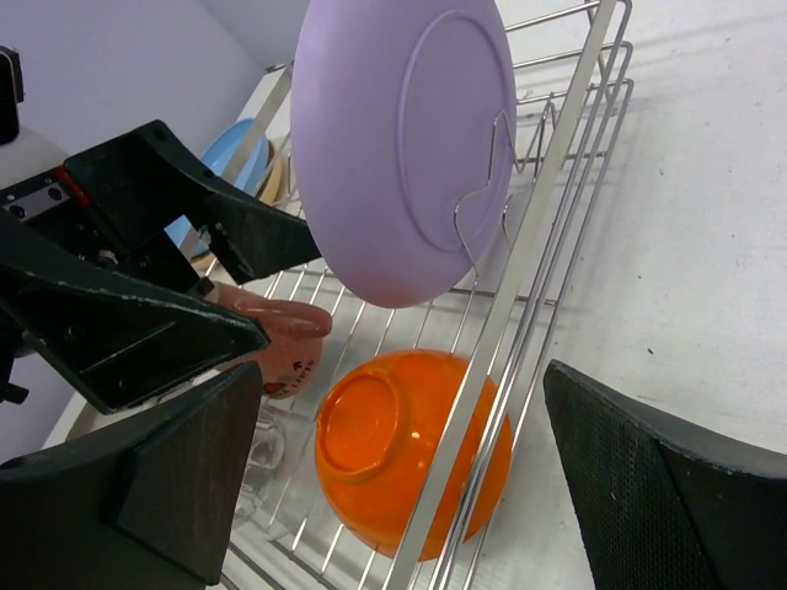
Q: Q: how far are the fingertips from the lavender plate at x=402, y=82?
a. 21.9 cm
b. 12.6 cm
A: b. 12.6 cm
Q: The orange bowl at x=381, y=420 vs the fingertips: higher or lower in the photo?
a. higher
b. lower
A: b. lower
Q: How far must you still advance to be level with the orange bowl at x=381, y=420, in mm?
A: 23 mm
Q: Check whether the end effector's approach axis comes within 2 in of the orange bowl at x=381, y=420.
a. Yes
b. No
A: b. No
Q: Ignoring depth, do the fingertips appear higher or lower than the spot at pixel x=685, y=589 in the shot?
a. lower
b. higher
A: b. higher
